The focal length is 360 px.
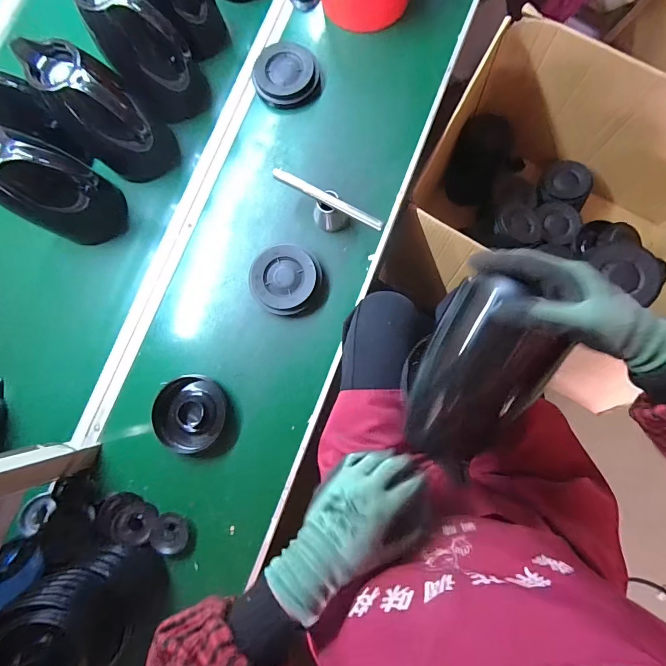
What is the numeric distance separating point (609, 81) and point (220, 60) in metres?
0.802

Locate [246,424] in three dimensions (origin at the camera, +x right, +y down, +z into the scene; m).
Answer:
(-0.140, 0.150, 0.615)

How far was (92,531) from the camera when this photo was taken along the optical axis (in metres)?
0.607

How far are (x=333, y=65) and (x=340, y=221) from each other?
31.8 cm

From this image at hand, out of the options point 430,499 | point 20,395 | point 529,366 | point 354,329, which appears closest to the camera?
point 529,366

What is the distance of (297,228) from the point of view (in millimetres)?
641

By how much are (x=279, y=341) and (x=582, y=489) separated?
0.481 m

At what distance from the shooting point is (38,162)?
51.2cm

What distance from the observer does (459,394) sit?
1.240 ft

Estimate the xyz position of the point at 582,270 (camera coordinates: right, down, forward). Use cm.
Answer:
(21.3, -5.3, 29.1)

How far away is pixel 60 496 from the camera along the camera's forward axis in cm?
62.7

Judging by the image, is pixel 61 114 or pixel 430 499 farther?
pixel 61 114

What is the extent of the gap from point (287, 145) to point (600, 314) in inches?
23.13

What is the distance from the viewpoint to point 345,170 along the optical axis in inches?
25.45

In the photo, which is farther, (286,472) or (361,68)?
(361,68)

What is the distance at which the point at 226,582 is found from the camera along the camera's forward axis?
595 mm

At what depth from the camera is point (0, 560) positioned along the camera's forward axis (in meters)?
0.592

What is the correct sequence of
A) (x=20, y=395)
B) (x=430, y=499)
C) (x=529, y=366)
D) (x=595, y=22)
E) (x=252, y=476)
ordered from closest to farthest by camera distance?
(x=529, y=366)
(x=430, y=499)
(x=252, y=476)
(x=20, y=395)
(x=595, y=22)

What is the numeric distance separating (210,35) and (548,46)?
2.220ft

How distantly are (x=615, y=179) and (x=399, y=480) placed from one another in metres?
1.014

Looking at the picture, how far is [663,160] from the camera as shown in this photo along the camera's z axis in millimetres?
768

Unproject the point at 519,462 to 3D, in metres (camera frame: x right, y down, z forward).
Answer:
(0.239, 0.164, 0.452)
